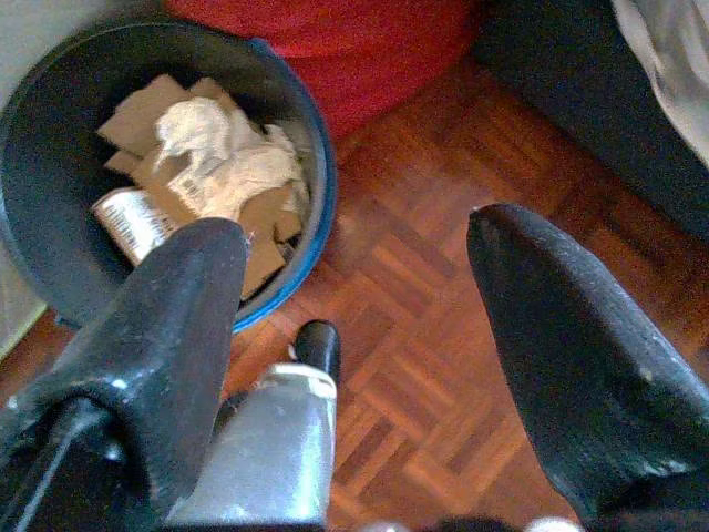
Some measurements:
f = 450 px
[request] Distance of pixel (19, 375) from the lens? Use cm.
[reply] 67.1 centimetres
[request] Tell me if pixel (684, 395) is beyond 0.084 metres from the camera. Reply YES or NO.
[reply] NO
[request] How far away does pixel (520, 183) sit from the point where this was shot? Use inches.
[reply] 26.4 inches
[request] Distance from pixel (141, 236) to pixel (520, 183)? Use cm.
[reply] 51.9 centimetres
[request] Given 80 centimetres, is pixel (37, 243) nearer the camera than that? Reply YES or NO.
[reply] YES
